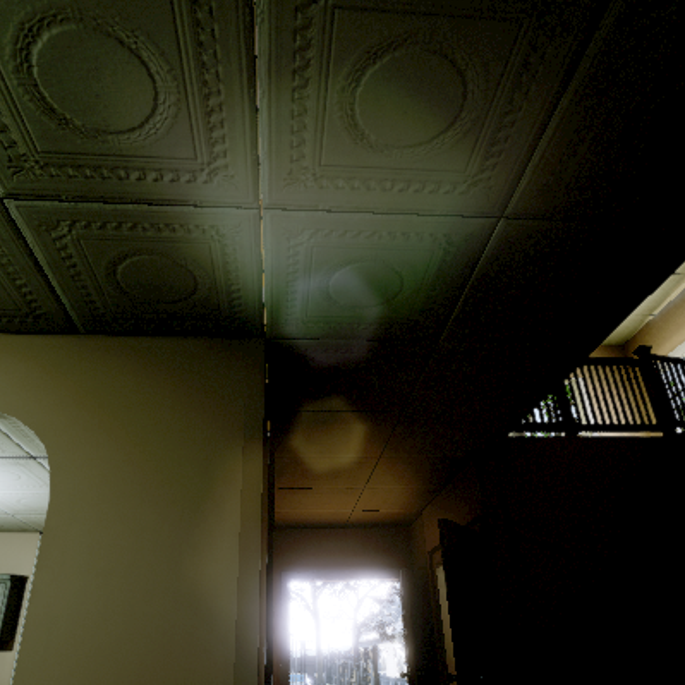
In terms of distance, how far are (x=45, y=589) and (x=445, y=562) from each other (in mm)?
2788

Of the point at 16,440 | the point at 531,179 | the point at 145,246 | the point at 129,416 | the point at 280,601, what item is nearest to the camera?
the point at 531,179

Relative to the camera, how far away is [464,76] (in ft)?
5.99

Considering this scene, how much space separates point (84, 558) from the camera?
240cm

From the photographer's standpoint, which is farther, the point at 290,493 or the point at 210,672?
the point at 290,493

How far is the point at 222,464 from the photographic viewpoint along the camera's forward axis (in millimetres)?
2703

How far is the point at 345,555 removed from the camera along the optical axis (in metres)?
7.18

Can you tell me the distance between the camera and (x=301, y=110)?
1.90m

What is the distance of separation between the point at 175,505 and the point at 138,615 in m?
0.50

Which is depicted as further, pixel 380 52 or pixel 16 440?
pixel 16 440

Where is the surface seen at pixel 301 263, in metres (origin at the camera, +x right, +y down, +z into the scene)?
(-0.19, -0.35, 2.57)

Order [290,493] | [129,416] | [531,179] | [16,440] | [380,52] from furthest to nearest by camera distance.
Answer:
[290,493], [16,440], [129,416], [531,179], [380,52]

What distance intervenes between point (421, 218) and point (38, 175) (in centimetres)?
149

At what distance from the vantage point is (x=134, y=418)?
2.78 m

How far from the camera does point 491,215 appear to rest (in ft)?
7.75

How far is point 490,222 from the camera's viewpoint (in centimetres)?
240

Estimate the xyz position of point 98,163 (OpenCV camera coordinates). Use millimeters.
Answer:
(-890, -641, 2033)

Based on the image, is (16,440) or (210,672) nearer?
(210,672)

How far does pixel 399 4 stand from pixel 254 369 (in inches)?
73.6

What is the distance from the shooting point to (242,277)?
2.63m

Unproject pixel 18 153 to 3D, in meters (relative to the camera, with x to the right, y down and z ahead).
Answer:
(-1.15, -0.66, 1.98)

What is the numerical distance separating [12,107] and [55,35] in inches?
12.9

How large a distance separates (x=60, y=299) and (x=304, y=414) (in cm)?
188
